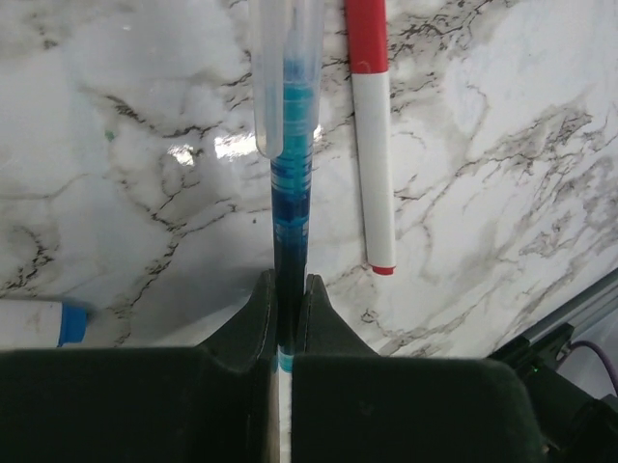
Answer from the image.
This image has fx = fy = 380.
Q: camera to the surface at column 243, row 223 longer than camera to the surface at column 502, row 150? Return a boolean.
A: false
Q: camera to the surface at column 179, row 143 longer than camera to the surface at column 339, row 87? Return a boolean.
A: false
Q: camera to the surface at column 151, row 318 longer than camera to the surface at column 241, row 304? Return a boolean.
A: false
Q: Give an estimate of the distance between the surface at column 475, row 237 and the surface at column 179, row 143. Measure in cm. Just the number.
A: 18.8
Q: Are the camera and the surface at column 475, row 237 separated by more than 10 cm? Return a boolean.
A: true
